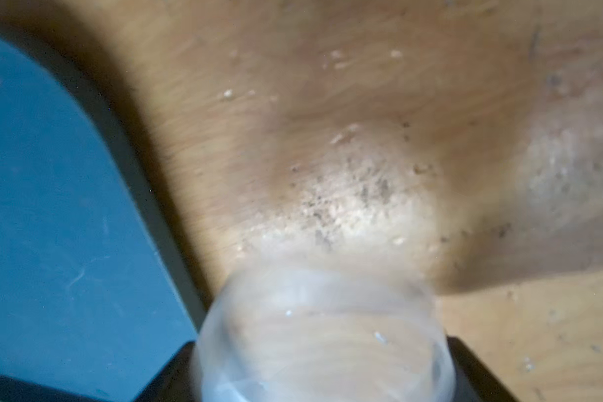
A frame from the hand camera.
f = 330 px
Let me know the depth of the blue tray seen at (9,268). Measure in centimeters. Answer in JSON.
Answer:
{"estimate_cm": 16.4}
how much to nudge the hand left or right for the blue tray seen at (9,268)
Measure in centimeters. Answer in JSON. Use signs: + is right.
Answer:
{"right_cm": -15.2}
